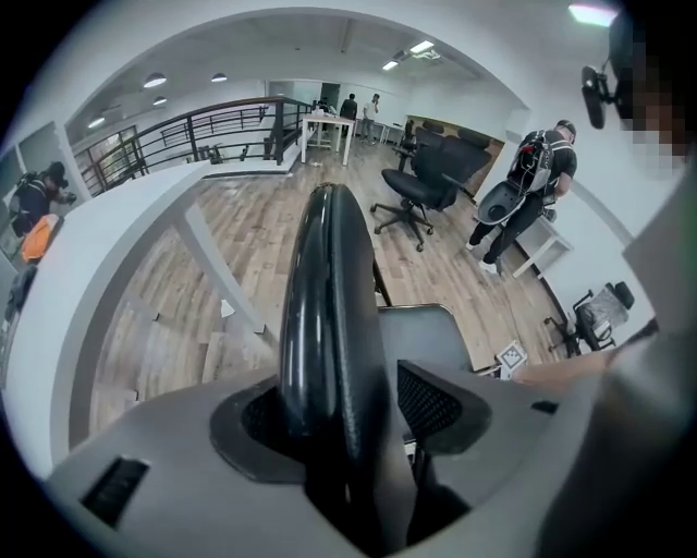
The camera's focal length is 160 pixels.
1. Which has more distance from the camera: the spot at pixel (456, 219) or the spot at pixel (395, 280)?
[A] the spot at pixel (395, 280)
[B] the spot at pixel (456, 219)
B
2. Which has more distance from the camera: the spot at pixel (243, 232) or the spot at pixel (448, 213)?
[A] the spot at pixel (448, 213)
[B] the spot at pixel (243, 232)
A
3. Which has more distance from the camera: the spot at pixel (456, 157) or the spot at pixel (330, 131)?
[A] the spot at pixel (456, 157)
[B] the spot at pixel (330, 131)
B
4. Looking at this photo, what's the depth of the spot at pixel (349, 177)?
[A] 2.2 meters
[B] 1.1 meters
A
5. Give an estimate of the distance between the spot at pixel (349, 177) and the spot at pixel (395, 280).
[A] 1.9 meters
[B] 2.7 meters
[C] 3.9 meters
A
